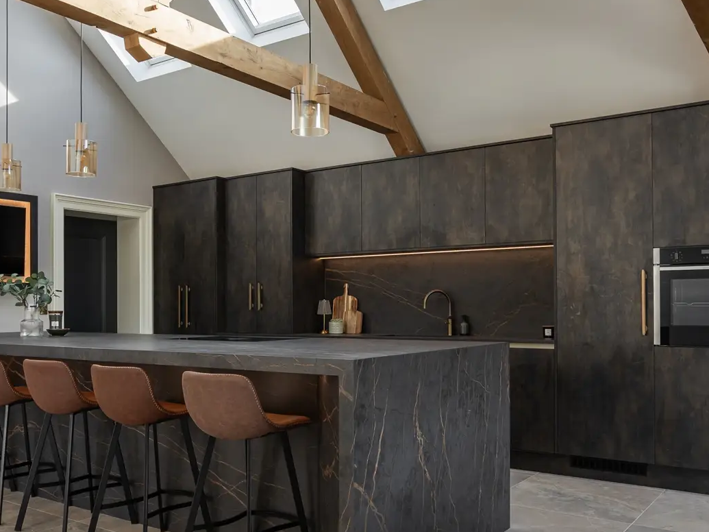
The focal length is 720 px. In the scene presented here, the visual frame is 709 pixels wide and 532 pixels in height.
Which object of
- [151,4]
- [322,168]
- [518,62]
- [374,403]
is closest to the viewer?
[374,403]

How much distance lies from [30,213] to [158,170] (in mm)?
1564

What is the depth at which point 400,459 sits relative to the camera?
2786mm

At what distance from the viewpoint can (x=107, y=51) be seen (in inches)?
266

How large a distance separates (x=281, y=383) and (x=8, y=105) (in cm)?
428

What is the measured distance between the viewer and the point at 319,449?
3.00m

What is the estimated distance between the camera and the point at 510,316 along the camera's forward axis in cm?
585

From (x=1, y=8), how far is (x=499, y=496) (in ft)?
18.0

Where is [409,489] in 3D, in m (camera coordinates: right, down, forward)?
(0.22, 0.90, 2.85)

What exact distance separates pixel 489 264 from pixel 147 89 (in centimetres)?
363

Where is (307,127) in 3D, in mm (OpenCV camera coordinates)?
(-219, -632, 3377)

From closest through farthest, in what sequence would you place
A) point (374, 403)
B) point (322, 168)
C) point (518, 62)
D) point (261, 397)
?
point (374, 403) < point (261, 397) < point (518, 62) < point (322, 168)

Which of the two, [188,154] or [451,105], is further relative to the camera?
[188,154]

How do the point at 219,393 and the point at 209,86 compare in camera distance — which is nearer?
the point at 219,393

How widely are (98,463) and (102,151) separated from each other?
3.76 m

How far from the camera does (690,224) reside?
450cm

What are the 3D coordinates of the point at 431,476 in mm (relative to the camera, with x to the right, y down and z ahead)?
(326, 893, 3004)

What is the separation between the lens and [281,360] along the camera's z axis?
2.70m

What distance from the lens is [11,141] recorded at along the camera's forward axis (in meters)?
6.05

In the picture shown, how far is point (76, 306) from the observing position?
23.3 feet

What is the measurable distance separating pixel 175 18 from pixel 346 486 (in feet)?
9.90

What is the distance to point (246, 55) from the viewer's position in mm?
4677
